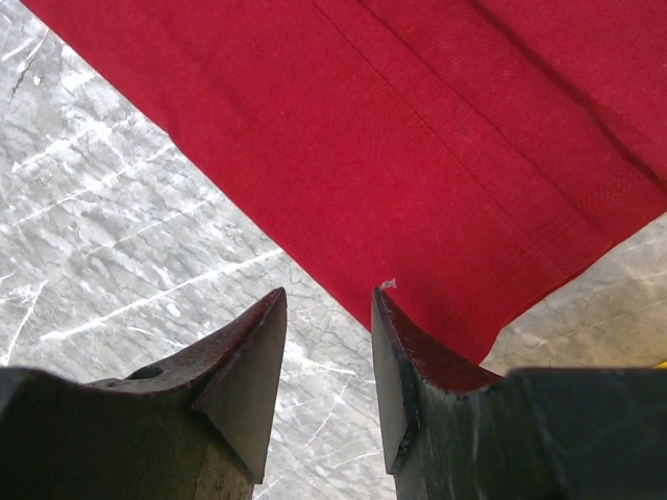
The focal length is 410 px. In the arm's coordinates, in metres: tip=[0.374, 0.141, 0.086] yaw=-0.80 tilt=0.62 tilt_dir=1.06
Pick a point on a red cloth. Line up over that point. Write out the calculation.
Red cloth: at (462, 150)
Going straight down, the gripper lands at: (360, 246)
Gap right in the picture ≈ 0.048 m
Gap up in the picture ≈ 0.049 m
Picture right, in the arm's axes = (cos(yaw), sin(yaw)) = (cos(-0.80), sin(-0.80)) = (0.697, -0.717)
Picture up, in the arm's axes = (-sin(yaw), cos(yaw)) = (0.717, 0.697)
Move = gap right · picture right + gap up · picture up = 0.048 · (0.697, -0.717) + 0.049 · (0.717, 0.697) = (0.069, 0.000) m
Goal = tip + move = (0.374, 0.141) + (0.069, 0.000) = (0.443, 0.141) m
Distance to move = √(0.069² + 0.000²) = 0.069 m
Lined up to begin with (within 0.02 m)? 0.069 ≥ 0.02, so no
